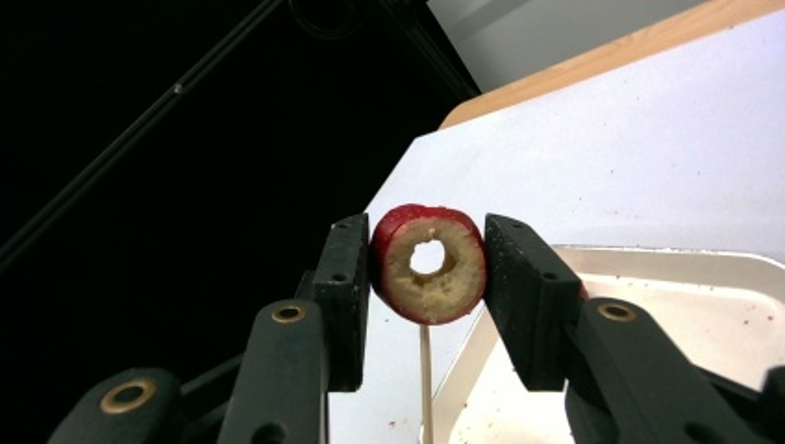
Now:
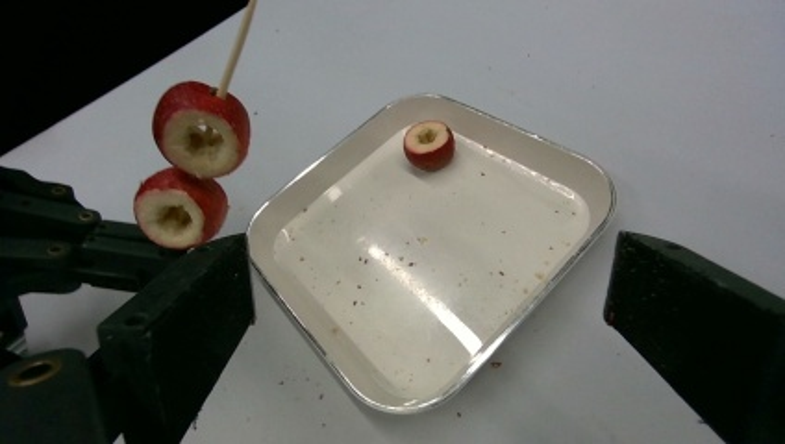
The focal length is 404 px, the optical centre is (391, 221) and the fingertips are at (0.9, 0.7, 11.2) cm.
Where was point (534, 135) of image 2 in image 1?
[665, 249]
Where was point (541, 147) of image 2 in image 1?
[680, 257]
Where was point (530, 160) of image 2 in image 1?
[675, 274]
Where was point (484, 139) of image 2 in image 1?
[612, 270]
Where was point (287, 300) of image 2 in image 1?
out of view
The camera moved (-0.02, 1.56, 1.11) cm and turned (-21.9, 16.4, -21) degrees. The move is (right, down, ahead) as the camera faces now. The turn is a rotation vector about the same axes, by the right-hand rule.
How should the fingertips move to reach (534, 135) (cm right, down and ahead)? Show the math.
Match in image 1: (665, 249)
Lens distortion: small
With the camera's turn undone = (665, 249) rotated by (21.9, -16.4, 21) degrees = (525, 167)
Shift in y = 167 - 135 = 32 px
Pixels from centre = 167 - 221 = -54 px
Depth = (focal length × move down - pixels from centre × move ahead) / shift = (404 × 1.56 - (-54) × 1.11) / 32 = (630.24 - (-59.94)) / 32 = 690.18 / 32 = 21.6 cm
Right of the camera = (x - centre x) × depth / focal length = (534 - 391) × 21.6 / 404 = 7.6 cm
Down from the camera = (y - centre y) × depth / focal length = (135 - 221) × 21.6 / 404 = -4.6 cm
From the fingertips = (right, down, depth) - fingertips = (7.6, -4.6, 21.6) - (0.9, 0.7, 11.2) = (6.7, -5.3, 10.4) cm
Would closing now pinch that exact spot? no
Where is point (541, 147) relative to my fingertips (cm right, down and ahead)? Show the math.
Match in image 1: (680, 257)
Lens distortion: small, but there's too little parallax to triangulate reliably
Estimated depth ≈ 20.7 cm
Right of the camera = (x - centre x) × depth / focal length = (541 - 391) × 20.7 / 404 = 7.7 cm
Down from the camera = (y - centre y) × depth / focal length = (147 - 221) × 20.7 / 404 = -3.8 cm
From the fingertips = (right, down, depth) - fingertips = (7.7, -3.8, 20.7) - (0.9, 0.7, 11.2) = (6.8, -4.5, 9.5) cm
Would closing now pinch that exact spot? no
